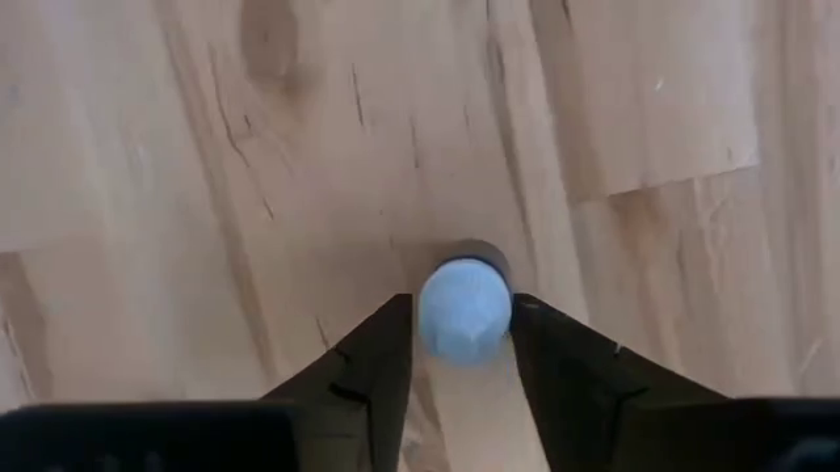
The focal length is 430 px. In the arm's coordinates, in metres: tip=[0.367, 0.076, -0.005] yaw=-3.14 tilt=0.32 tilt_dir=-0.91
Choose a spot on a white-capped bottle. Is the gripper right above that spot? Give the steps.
White-capped bottle: at (462, 308)
Going straight down, the gripper lands at: (469, 309)
Gap right in the image ≈ 0.000 m
Gap up in the image ≈ 0.004 m
Image right, in the arm's axes = (cos(yaw), sin(yaw)) = (cos(-3.14), sin(-3.14)) = (-1.000, -0.002)
Image up, in the arm's axes = (-sin(yaw), cos(yaw)) = (0.002, -1.000)
Move = gap right × image right + gap up × image up = 0.000 × (-1.000, -0.002) + 0.004 × (0.002, -1.000) = (0.000, -0.004) m
Target = tip + move = (0.367, 0.076) + (0.000, -0.004) = (0.367, 0.072) m
Length of the move = √(0.000² + (-0.004)²) = 0.004 m
Lined up (within 0.02 m)? 0.004 < 0.02, so yes
